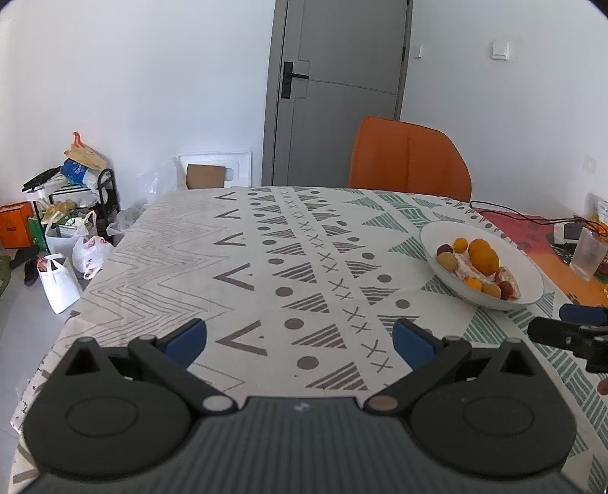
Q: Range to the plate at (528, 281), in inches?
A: 12.3
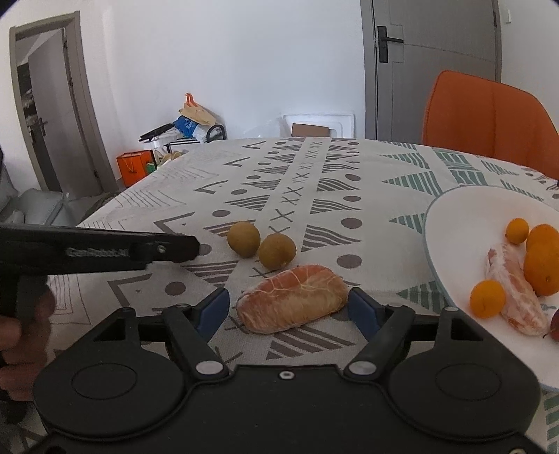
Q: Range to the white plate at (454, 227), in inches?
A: 6.8
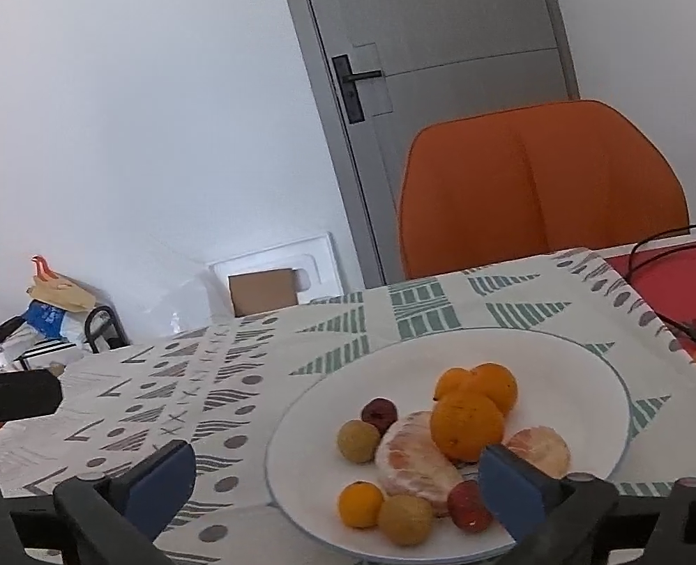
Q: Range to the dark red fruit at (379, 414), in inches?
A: 12.6
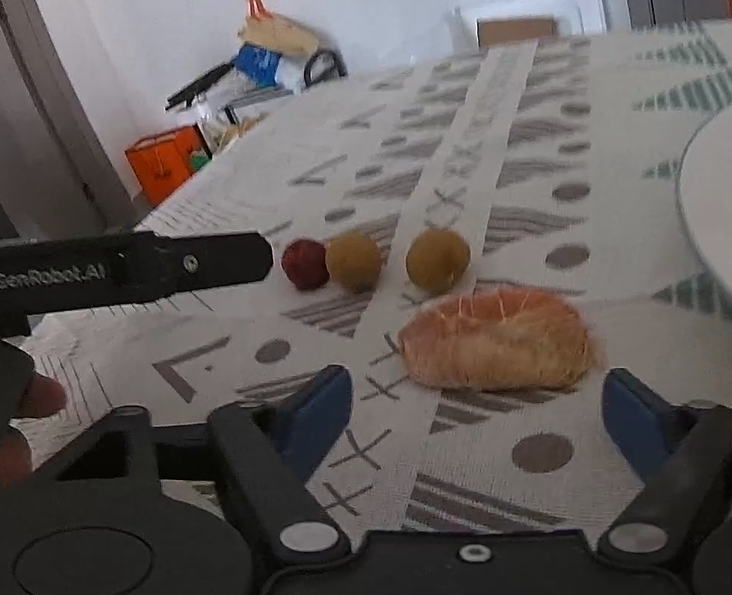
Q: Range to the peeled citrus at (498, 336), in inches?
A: 7.3
